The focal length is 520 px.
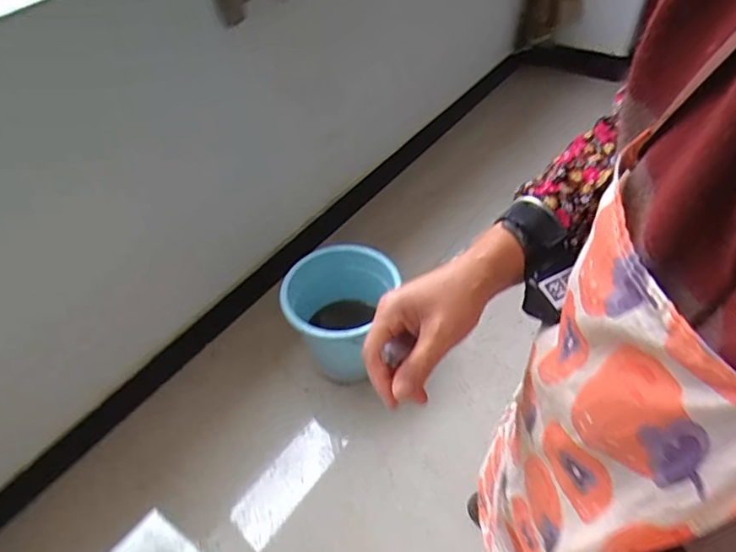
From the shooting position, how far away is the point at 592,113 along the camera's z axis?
236.2cm

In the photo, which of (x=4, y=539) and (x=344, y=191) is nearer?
(x=4, y=539)

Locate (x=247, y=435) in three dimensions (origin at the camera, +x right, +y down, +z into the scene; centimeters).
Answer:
(-40.1, 52.9, 171.3)

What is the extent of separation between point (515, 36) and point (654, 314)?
7.200 ft

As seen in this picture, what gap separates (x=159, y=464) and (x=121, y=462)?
113mm

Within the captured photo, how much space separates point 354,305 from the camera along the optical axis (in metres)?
1.564

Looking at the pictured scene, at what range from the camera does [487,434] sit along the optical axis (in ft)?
4.499

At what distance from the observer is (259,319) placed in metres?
1.681

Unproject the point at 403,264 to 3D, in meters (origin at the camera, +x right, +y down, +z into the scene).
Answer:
(0.139, -0.046, 2.122)

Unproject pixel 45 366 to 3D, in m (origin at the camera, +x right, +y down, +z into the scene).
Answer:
(-0.853, 0.240, 1.338)

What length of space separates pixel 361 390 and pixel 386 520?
0.351m

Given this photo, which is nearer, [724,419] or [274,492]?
[724,419]

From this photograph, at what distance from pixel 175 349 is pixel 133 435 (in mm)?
283

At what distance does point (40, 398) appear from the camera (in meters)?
1.362

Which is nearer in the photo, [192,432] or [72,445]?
[72,445]

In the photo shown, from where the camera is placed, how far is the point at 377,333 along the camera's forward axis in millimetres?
394

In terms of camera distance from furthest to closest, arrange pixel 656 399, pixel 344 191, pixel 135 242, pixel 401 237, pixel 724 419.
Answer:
1. pixel 401 237
2. pixel 344 191
3. pixel 135 242
4. pixel 656 399
5. pixel 724 419

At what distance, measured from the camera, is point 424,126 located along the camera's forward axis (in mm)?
2036

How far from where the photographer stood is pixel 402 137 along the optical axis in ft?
6.458

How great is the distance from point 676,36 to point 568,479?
10.09 inches

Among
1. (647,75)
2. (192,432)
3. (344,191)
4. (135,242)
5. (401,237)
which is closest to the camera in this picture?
(647,75)

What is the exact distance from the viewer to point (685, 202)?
228mm

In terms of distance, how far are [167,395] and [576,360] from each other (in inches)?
58.85
